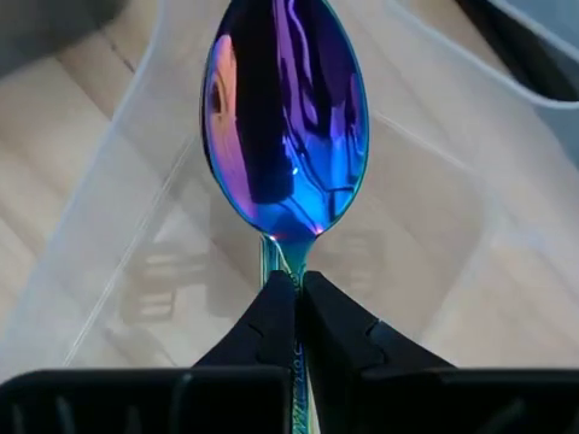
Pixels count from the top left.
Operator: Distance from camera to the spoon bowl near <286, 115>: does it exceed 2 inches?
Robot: Yes.
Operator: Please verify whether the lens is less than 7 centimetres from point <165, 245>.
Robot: No.
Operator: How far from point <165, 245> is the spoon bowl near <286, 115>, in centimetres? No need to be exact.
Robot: 8 centimetres.
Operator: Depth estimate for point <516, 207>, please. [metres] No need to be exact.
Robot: 0.17 metres.
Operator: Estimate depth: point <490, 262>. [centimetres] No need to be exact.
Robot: 17 centimetres.
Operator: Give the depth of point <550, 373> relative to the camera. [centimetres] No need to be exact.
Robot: 4 centimetres.
